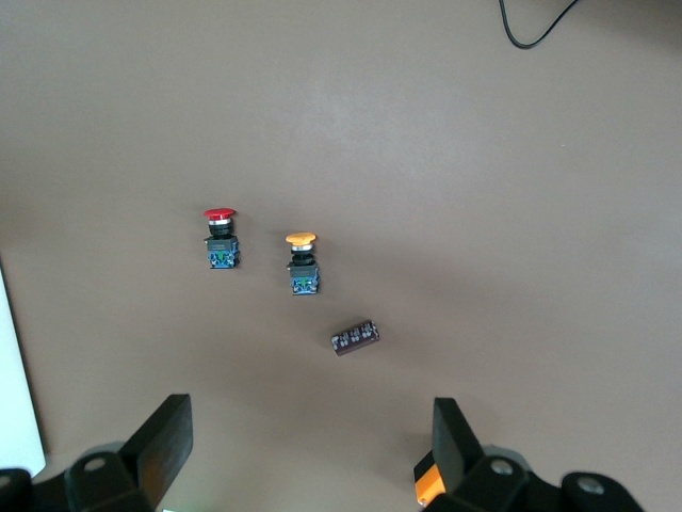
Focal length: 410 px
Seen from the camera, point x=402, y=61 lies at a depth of 509 millimeters.
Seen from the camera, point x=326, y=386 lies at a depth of 603 millimeters.
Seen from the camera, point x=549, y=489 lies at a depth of 104 millimeters.
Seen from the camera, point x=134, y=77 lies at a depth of 537 millimeters.
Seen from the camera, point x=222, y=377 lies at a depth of 612 millimeters.
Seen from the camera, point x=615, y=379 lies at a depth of 569 millimeters.
